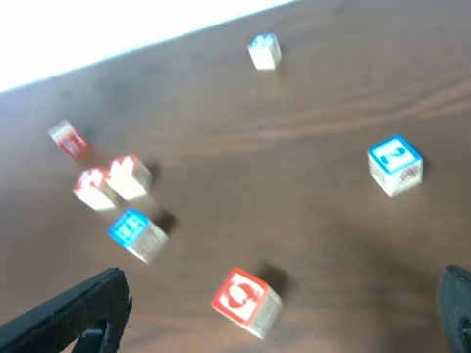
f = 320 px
If the block at (x=395, y=162) and the cube at (x=265, y=52) got mixed up and traded places, where would the cube at (x=265, y=52) sit relative to the block at (x=395, y=162) afterward, right or left? Return JSON.
=> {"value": "right"}
If this photo were mirrored horizontally, which would appear on the right, the block at (x=395, y=162) or the cube at (x=265, y=52)? Return JSON.
=> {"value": "the cube"}
Does a band rising from the image's bottom edge touch the cube at (x=265, y=52) before it touches the block at (x=395, y=162)? Return JSON.
=> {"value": "no"}
